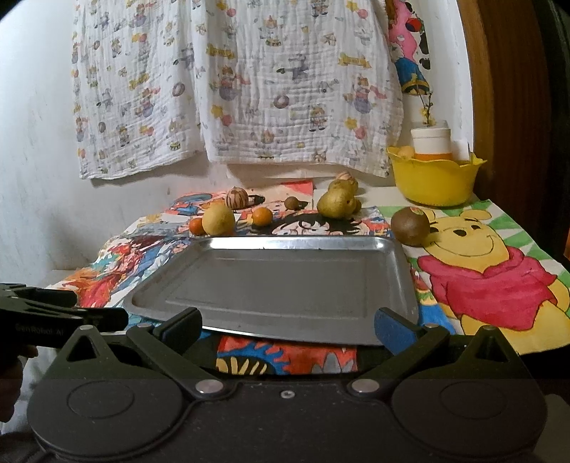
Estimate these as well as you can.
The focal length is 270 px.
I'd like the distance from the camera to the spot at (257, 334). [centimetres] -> The spot at (257, 334) sits about 21.2 cm away.
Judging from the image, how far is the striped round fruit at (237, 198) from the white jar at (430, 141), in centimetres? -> Roughly 40.9 cm in a straight line.
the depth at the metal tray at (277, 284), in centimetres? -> 29.8 cm.
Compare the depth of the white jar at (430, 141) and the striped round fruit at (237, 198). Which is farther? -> The striped round fruit is deeper.
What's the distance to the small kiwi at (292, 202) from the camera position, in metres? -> Looks like 0.524 m.
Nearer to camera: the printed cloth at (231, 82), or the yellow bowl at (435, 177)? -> The yellow bowl sits closer.
